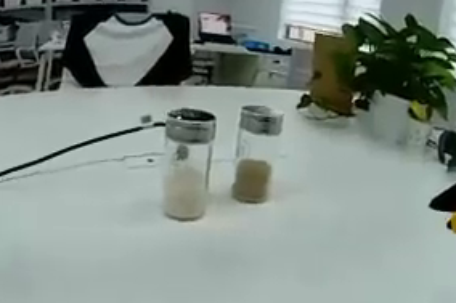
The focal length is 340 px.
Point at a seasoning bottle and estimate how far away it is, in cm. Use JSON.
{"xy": [259, 132], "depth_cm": 40.0}
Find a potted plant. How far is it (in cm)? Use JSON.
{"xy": [405, 64], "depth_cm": 68.3}
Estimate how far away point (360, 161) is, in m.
0.638
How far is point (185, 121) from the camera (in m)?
0.346
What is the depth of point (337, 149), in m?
0.683
